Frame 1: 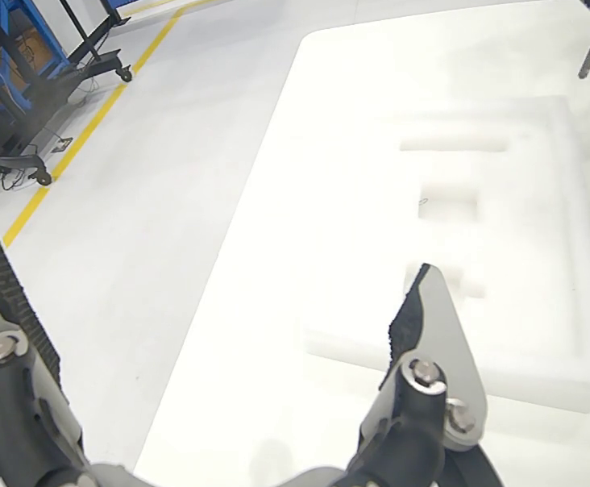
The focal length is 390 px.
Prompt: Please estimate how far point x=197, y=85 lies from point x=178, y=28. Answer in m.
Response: 1.06 m

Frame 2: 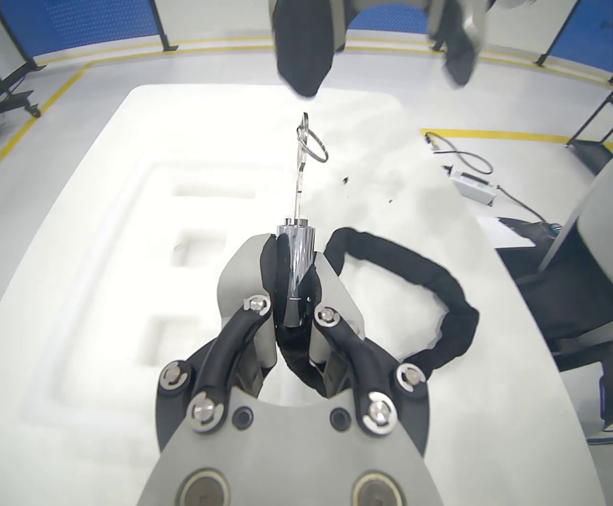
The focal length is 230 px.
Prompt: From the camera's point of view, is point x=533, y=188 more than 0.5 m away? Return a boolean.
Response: True

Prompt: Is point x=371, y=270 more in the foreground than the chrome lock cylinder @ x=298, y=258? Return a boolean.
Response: False

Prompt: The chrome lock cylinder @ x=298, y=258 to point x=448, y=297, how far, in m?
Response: 0.22 m

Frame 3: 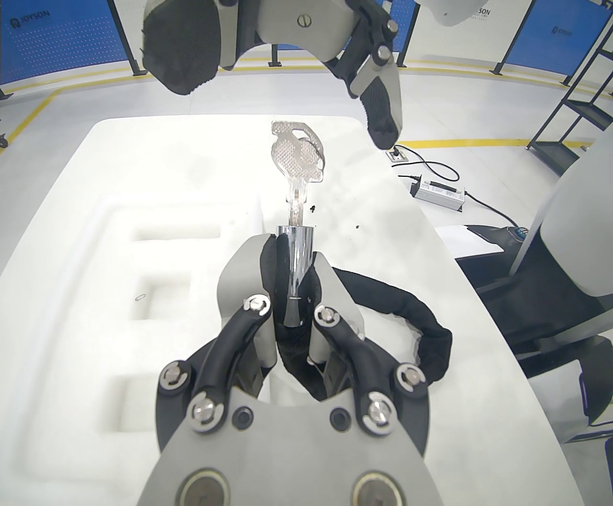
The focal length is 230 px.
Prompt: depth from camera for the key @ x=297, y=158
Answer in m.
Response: 0.11 m

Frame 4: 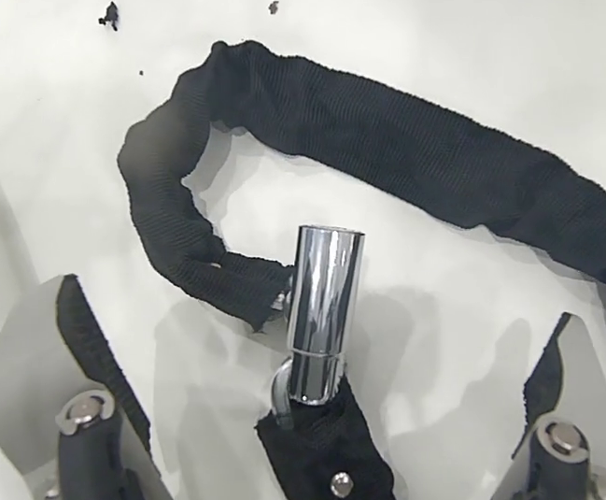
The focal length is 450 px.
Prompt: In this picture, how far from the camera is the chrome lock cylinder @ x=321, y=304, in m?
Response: 0.11 m

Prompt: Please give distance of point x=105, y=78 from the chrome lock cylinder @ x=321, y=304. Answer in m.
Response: 0.16 m

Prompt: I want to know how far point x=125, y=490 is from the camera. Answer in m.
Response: 0.07 m

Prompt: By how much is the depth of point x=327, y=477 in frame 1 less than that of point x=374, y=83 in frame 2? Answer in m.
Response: 1.86 m

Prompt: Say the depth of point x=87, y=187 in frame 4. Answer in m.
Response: 0.19 m

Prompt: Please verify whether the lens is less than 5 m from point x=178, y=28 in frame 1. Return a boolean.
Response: True

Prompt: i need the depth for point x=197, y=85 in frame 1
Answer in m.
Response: 2.09 m

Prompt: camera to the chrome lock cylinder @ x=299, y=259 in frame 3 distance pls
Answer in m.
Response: 0.11 m

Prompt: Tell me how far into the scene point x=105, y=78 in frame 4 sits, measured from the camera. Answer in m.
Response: 0.20 m

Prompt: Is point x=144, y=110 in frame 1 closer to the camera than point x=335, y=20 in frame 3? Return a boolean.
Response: False

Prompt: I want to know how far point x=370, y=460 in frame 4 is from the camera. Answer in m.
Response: 0.12 m

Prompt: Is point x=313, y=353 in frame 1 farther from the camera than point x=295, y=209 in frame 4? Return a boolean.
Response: True

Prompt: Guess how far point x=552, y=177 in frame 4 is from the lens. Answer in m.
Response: 0.13 m

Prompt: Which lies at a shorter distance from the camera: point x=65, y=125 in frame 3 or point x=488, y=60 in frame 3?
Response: Point x=65, y=125 in frame 3

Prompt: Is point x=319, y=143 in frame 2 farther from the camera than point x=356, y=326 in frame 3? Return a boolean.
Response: True

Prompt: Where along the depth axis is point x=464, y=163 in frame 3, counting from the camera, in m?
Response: 1.57 m

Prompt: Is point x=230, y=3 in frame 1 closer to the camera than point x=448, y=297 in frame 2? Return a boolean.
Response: False

